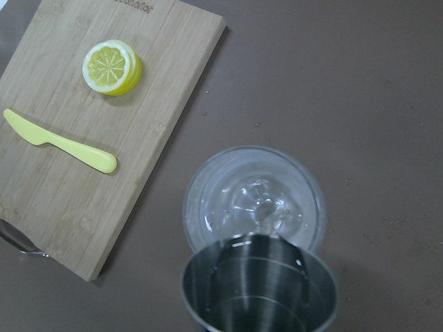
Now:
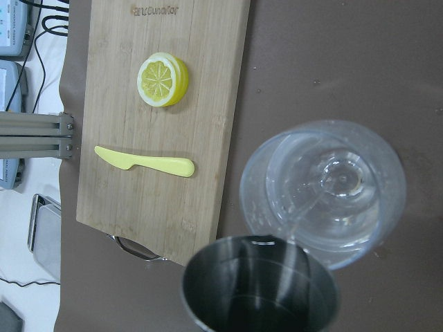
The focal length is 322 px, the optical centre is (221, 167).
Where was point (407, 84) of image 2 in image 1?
[330, 152]
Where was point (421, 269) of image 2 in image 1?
hidden
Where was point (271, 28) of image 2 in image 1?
[233, 63]
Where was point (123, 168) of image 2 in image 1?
[32, 142]
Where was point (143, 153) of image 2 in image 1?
[62, 134]
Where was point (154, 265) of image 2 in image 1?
[28, 260]
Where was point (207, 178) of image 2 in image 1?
[126, 180]
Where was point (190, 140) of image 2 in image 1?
[120, 137]
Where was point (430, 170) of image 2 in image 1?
[330, 229]
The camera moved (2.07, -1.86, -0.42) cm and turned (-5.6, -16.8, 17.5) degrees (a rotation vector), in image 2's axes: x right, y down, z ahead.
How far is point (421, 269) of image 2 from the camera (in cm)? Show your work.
Match in image 1: hidden, so can't triangulate
Estimated depth: about 28.9 cm
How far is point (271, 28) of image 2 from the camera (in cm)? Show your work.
Match in image 1: (233, 63)
Lens distortion: small
Without the rotation = (233, 63) rotated by (5.6, 16.8, -17.5) degrees = (292, 8)
Shift in x = 292 - 271 = 21 px
Pixels from centre = 292 - 221 = 71 px
Depth = (focal length * move right - pixels from centre * move ahead) / shift = (322 * 2.07 - 71 * (-0.42)) / 21 = (666.54 - (-29.82)) / 21 = 696.36 / 21 = 33.2 cm
